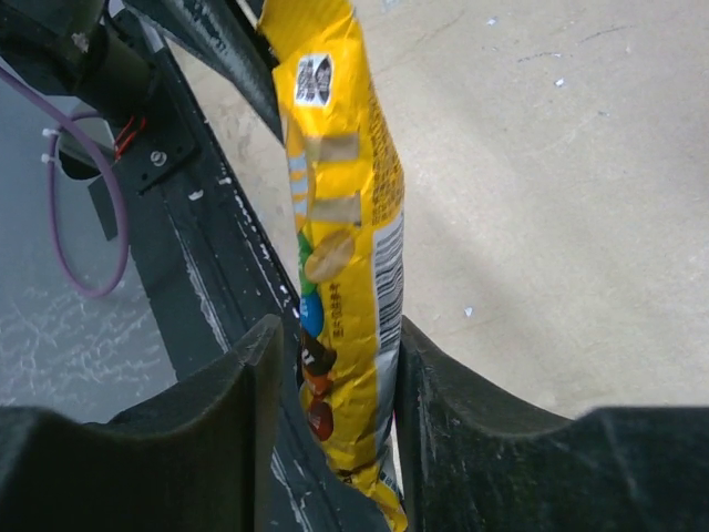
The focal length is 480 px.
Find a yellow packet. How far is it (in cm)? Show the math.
Location: (346, 172)
Edge pixels: (299, 269), (401, 258)
Size in pixels = √((401 - 299)² + (269 - 258)²) = 103 px
Actual size ≈ 2.0 cm
Distance = focal length · actual size / size in pixels = 480 · 2.0 / 103 = 9.3 cm
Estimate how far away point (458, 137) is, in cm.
33.6
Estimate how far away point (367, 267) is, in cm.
9.4
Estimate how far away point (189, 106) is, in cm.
42.7
